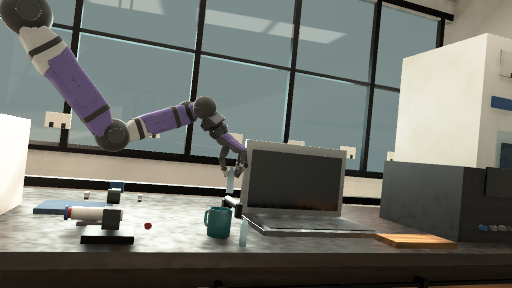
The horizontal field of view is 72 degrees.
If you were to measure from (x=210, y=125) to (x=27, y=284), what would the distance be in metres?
0.665

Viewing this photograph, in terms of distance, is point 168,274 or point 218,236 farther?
point 218,236

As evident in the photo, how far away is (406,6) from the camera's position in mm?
3955

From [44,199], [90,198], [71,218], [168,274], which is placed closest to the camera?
[168,274]

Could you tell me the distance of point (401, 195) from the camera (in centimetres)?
186.6

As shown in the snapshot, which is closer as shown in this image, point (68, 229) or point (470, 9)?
point (68, 229)

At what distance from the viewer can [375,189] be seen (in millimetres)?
3857

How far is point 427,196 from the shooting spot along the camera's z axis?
170.3 cm

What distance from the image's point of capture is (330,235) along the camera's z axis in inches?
54.60

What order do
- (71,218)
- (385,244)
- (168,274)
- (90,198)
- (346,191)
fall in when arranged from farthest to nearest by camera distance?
1. (346,191)
2. (90,198)
3. (385,244)
4. (71,218)
5. (168,274)

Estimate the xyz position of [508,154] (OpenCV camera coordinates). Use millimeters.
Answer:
(1753, 73, 2448)

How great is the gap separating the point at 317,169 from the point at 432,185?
21.52 inches

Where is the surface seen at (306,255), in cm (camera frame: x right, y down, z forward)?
(16.2, 35.7, 113.0)

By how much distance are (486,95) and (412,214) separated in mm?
1210

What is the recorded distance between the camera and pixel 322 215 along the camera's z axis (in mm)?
1761

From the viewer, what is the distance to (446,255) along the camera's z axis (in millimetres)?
1320

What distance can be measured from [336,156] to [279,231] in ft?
2.051

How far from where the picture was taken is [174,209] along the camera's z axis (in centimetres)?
165.8

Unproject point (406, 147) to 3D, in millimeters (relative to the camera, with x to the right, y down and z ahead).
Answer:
(1282, 30, 3003)

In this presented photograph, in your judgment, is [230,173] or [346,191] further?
[346,191]

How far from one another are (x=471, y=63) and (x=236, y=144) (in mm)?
2168

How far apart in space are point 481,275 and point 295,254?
0.936 m

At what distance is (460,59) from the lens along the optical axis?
258.3 centimetres
